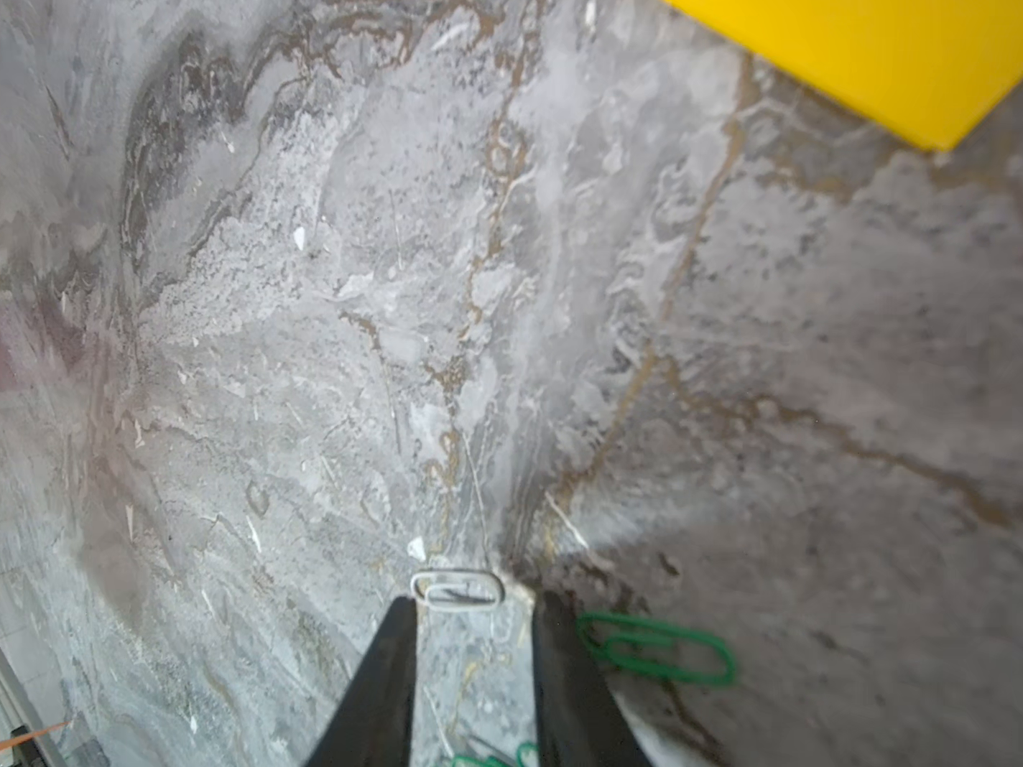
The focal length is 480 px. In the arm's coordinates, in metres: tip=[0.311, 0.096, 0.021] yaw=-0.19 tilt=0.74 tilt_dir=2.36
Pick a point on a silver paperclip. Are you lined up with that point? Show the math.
Silver paperclip: at (456, 587)
Going straight down, the gripper lands at: (513, 596)
Gap right in the image ≈ -0.016 m
Gap up in the image ≈ -0.004 m
Image right, in the arm's axes = (cos(yaw), sin(yaw)) = (cos(-0.19), sin(-0.19)) = (0.982, -0.189)
Image up, in the arm's axes = (-sin(yaw), cos(yaw)) = (0.189, 0.982)
Move = gap right × image right + gap up × image up = -0.016 × (0.982, -0.189) + (-0.004) × (0.189, 0.982) = (-0.016, -0.001) m
Target = tip + move = (0.311, 0.096) + (-0.016, -0.001) = (0.295, 0.095) m
Length of the move = √((-0.016)² + (-0.001)²) = 0.016 m
Lined up (within 0.02 m)? 0.016 < 0.02, so yes
